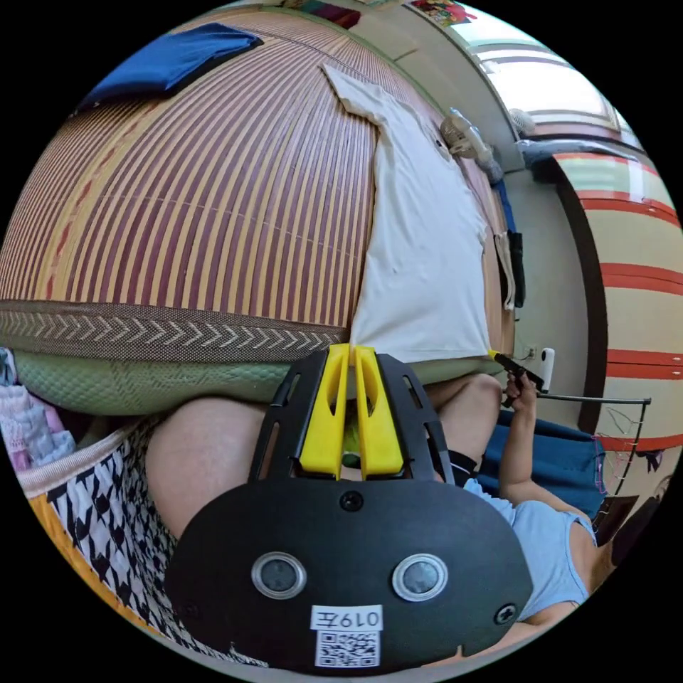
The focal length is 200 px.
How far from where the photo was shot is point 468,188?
55.0cm

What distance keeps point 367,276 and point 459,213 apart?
475mm

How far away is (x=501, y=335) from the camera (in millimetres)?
838

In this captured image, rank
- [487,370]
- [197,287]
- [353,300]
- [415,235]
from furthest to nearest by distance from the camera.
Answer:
[487,370] > [415,235] > [353,300] > [197,287]

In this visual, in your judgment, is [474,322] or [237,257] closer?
[237,257]

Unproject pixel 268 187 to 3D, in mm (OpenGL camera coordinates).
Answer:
(-68, 145, -141)

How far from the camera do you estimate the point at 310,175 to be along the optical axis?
0.17 m

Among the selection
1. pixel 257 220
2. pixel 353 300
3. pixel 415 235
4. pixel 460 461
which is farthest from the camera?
pixel 460 461

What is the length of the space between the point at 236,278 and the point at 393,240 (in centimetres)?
21.6

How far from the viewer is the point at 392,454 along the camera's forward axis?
0.07 metres

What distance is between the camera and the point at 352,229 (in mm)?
212

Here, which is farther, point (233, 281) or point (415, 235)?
point (415, 235)

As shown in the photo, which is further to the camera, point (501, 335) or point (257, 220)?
point (501, 335)

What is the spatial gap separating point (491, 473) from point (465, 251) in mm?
1046

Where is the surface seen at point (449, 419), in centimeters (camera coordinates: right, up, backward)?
(34.3, -23.2, -57.5)

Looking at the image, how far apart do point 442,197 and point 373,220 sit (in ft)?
1.03

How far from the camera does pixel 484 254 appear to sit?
2.042ft

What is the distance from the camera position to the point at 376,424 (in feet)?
0.25

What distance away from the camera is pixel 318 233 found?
0.597 feet

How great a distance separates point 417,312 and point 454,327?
170 millimetres

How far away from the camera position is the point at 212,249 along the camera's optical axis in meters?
0.12

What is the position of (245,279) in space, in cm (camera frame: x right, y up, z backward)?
(-7.8, 5.4, -14.3)

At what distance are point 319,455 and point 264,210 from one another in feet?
0.61
